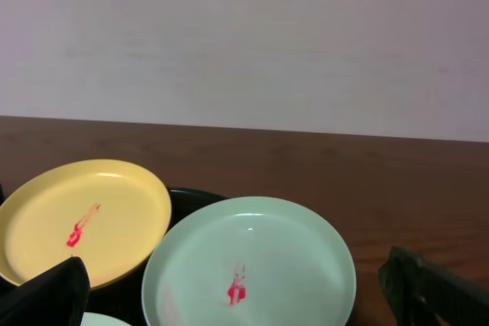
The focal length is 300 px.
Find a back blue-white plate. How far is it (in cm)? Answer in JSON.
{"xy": [249, 265], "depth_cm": 28.8}
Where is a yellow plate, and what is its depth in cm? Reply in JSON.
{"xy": [82, 219], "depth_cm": 34.4}
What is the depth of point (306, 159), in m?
0.52
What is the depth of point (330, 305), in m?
0.24
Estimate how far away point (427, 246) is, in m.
0.34
